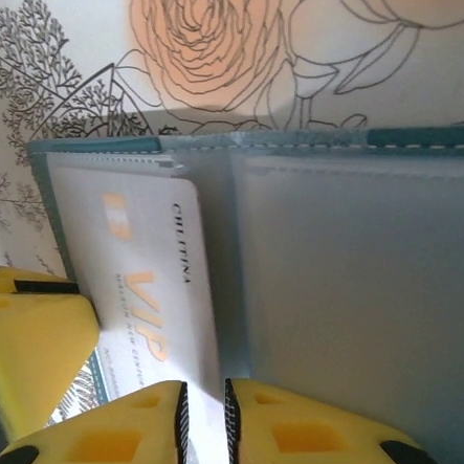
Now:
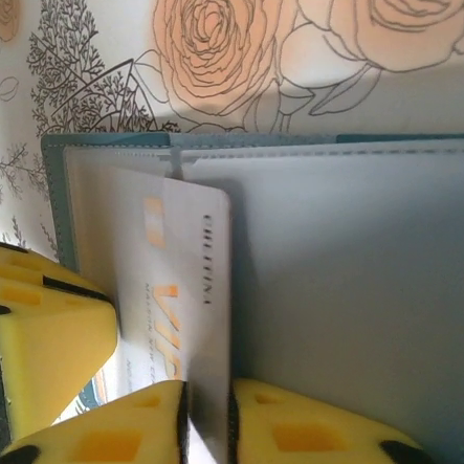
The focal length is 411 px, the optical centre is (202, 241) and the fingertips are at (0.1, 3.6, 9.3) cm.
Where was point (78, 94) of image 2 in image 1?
[56, 112]
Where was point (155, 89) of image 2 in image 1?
[144, 93]
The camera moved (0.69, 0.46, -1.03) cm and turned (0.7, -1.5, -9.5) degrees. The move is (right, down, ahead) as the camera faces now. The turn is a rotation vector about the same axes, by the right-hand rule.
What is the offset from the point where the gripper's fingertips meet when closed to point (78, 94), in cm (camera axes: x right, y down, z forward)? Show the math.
Same point in image 1: (56, 112)
Lens distortion: small
Without the rotation = (56, 112) rotated by (-0.7, 1.5, 9.5) degrees = (91, 97)
Parallax in x = 91 - 78 = 13 px
Pixels from centre = 91 - 202 = -111 px
Depth = (focal length * move right - pixels from centre * move ahead) / parallax = (411 * 0.69 - (-111) * (-1.03)) / 13 = (283.59 - 114.33) / 13 = 169.26 / 13 = 13.0 cm
Right of the camera = (x - centre x) * depth / focal length = (78 - 202) * 13.0 / 411 = -3.9 cm
Down from the camera = (y - centre y) * depth / focal length = (94 - 241) * 13.0 / 411 = -4.6 cm
From the fingertips = (right, down, depth) - fingertips = (-3.9, -4.6, 13.0) - (0.1, 3.6, 9.3) = (-4.0, -8.2, 3.7) cm
Between the fingers? no
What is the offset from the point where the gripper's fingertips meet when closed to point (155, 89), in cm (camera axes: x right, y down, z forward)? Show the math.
Same point in image 1: (144, 93)
Lens distortion: small
Without the rotation = (144, 93) rotated by (-0.7, 1.5, 9.5) degrees = (180, 92)
Parallax in x = 180 - 155 = 25 px
Pixels from centre = 180 - 202 = -22 px
Depth = (focal length * move right - pixels from centre * move ahead) / parallax = (411 * 0.69 - (-22) * (-1.03)) / 25 = (283.59 - 22.66) / 25 = 260.93 / 25 = 10.4 cm
Right of the camera = (x - centre x) * depth / focal length = (155 - 202) * 10.4 / 411 = -1.2 cm
Down from the camera = (y - centre y) * depth / focal length = (89 - 241) * 10.4 / 411 = -3.8 cm
From the fingertips = (right, down, depth) - fingertips = (-1.2, -3.8, 10.4) - (0.1, 3.6, 9.3) = (-1.3, -7.4, 1.1) cm
Between the fingers? no
